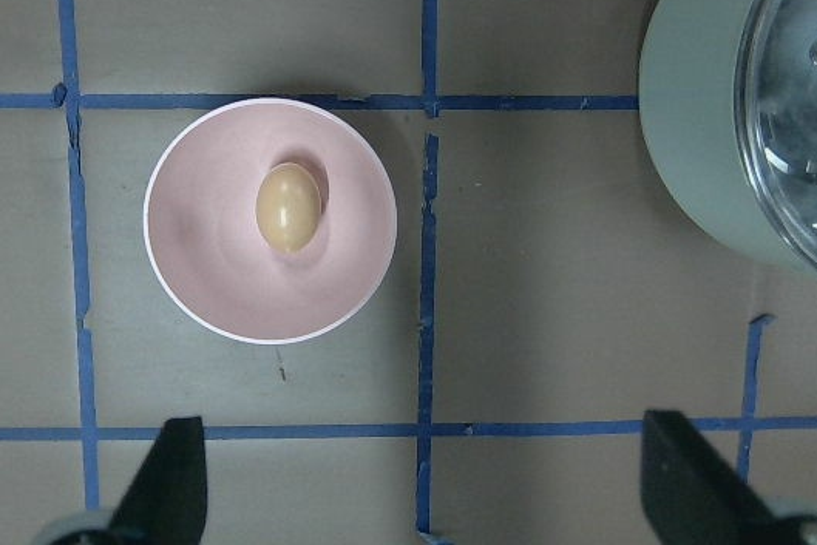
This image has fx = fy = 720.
Relative to my gripper, is the egg at (x=288, y=201) on the left or the right?
[A] left
[B] right
=> A
Relative to my gripper, is the lid at (x=796, y=51) on the left or the right?
[A] right
[B] left
=> A
0.2m forward along the gripper axis — would that still leave it short of the egg at (x=288, y=201)?
[A] Yes
[B] No
=> A
How far to go forward till I'm level with the lid at (x=796, y=51)?
[A] 0.64m
[B] 0.30m
=> B
